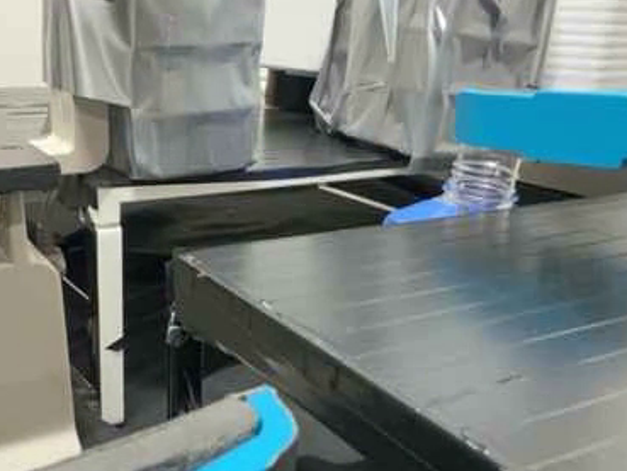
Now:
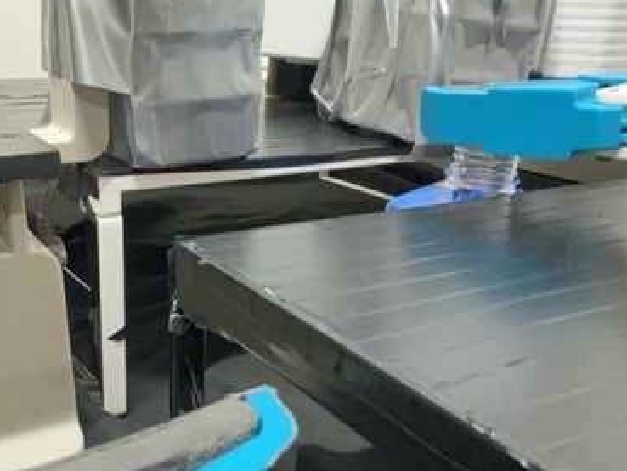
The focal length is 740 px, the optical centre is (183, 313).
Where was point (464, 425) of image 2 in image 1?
[458, 442]
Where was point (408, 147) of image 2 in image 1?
[406, 160]
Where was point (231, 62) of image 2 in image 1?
[231, 75]
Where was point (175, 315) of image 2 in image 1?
[173, 327]
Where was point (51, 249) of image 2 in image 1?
[50, 259]
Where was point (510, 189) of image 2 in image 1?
[508, 204]
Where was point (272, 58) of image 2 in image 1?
[271, 70]
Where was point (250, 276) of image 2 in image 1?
[248, 290]
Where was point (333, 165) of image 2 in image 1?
[332, 177]
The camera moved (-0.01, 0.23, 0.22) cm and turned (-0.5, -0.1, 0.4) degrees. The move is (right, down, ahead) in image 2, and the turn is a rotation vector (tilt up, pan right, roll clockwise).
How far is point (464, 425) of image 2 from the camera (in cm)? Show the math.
Match in image 1: (458, 442)
Lens distortion: small
Corrected for the turn = (458, 442) rotated by (0.5, 0.1, -0.4) degrees = (460, 434)
Parallax in y = 434 - 425 = 9 px, too small to triangulate
Depth by eye ≈ 17.8 cm
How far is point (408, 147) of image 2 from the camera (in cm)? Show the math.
Match in image 1: (406, 160)
Lens distortion: small
Corrected for the turn = (406, 160) rotated by (0.5, 0.1, -0.4) degrees = (407, 152)
Parallax in y = 152 - 147 = 5 px, too small to triangulate
Depth by eye ≈ 50.5 cm
